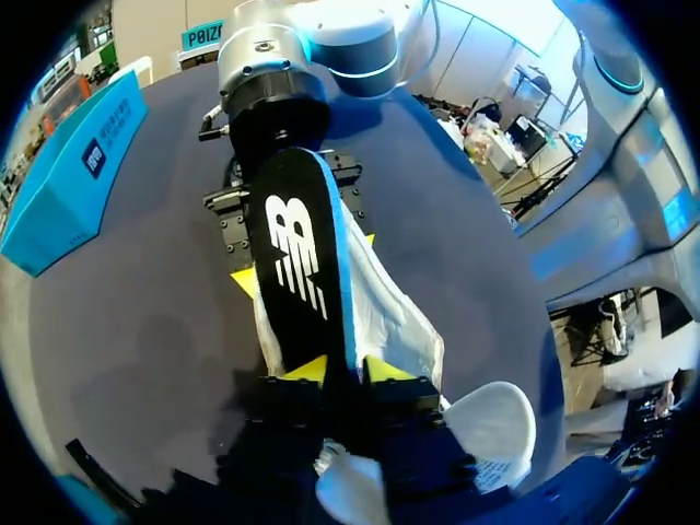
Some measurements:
the spot at column 513, row 210 depth beyond the spot at column 468, row 346: 70.5 cm
depth of the spot at column 255, row 345: 19.0 cm
depth of the spot at column 473, row 291: 25.2 cm
the spot at column 336, row 279 depth: 9.8 cm
